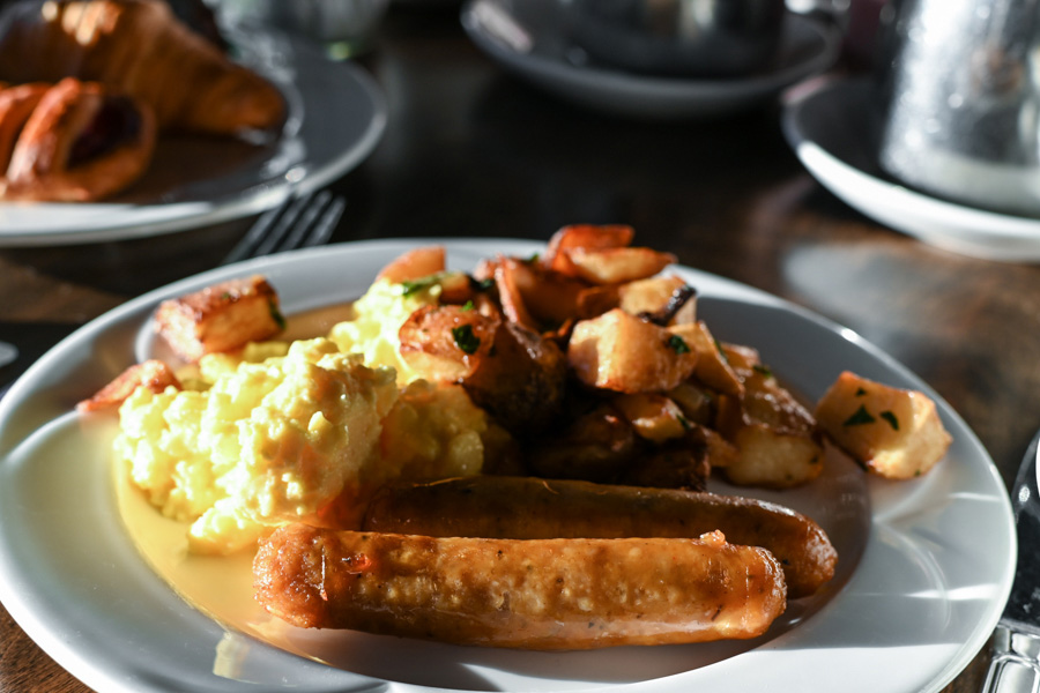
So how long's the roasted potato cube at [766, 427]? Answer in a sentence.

It measures roughly 1.4 inches.

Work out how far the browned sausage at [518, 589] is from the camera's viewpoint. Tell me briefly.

Approximately 10.8 inches.

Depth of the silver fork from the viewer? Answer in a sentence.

It's roughly 17.9 inches from the lens.

